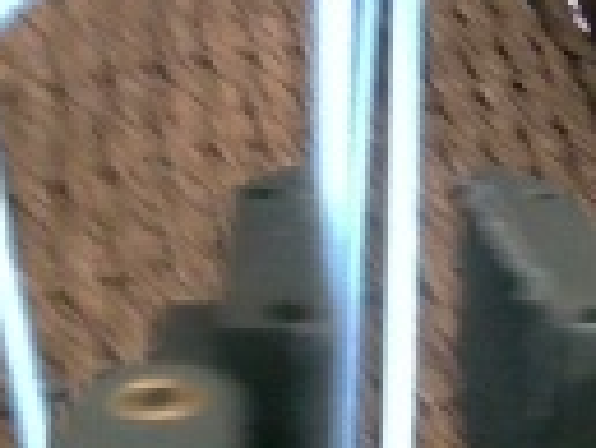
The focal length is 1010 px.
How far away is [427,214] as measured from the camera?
0.240m

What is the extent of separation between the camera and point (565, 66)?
0.276 metres

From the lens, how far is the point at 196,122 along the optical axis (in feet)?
0.784

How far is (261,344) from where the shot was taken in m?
0.086

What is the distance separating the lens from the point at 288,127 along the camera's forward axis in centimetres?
24.5

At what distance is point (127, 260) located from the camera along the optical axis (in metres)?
0.217

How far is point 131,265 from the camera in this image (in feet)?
0.709

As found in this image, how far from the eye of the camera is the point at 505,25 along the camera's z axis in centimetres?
27.9

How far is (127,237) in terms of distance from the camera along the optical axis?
0.720ft

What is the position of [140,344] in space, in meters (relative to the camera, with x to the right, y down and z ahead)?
(-0.032, 0.025, 0.207)
